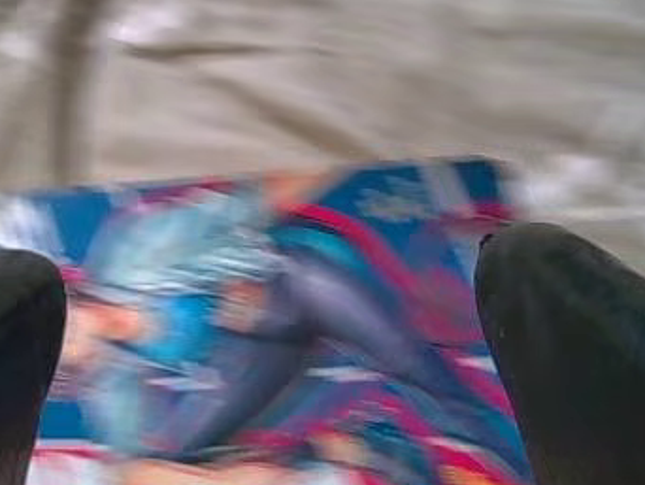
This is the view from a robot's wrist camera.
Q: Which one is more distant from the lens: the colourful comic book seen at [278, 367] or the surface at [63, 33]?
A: The surface at [63, 33].
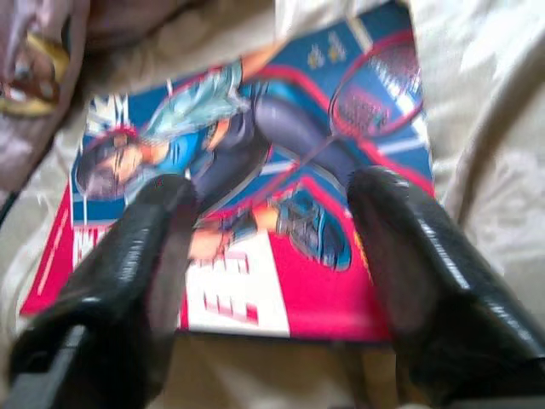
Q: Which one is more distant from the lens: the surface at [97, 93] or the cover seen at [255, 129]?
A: The surface at [97, 93].
